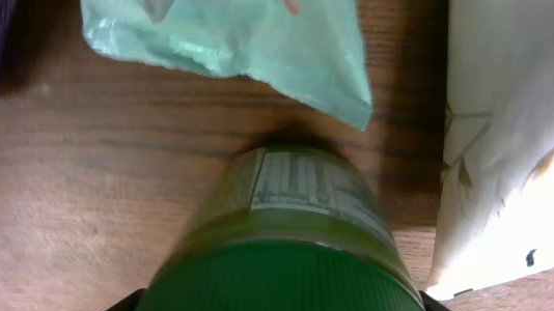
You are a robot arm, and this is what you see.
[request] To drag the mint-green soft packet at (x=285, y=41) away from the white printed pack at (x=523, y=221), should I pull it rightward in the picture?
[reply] no
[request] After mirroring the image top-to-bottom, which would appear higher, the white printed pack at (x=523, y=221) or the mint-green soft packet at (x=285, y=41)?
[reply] the white printed pack
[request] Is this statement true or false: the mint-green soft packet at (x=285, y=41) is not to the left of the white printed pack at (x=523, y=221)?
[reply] false
